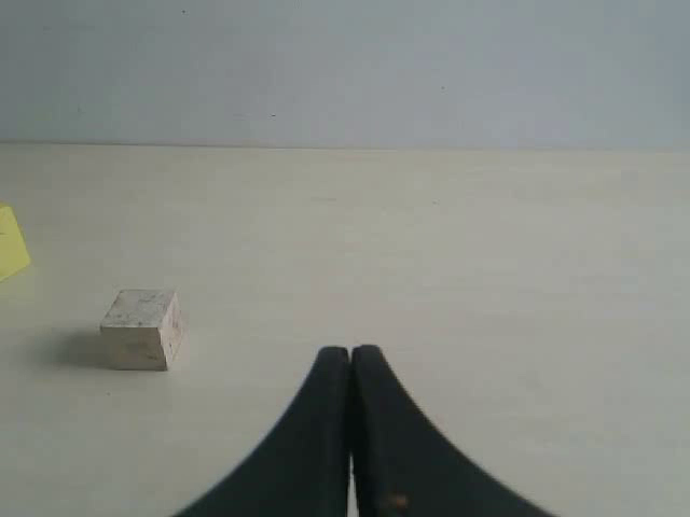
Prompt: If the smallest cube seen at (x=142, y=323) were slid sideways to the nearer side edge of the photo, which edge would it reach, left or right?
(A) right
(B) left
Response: B

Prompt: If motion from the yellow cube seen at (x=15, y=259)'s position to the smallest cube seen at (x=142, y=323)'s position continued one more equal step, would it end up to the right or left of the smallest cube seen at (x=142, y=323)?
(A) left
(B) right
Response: B

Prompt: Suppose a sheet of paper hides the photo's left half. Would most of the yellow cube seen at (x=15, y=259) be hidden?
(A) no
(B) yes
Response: B

